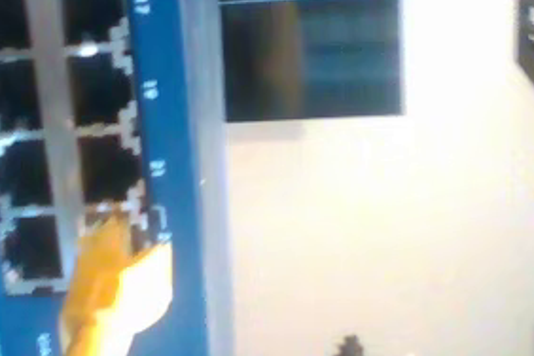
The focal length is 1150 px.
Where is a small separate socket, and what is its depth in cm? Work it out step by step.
Location: (101, 88)
Endpoints: (98, 56), (106, 122)
Apparent size = √((106 - 98)² + (122 - 56)²) = 66 px
Actual size ≈ 1.1 cm
Distance from the camera = focal length × actual size / apparent size = 1150 × 1.1 / 66 = 19.2 cm
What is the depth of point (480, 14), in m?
2.415
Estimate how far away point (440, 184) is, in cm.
252.9
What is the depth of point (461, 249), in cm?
256.8
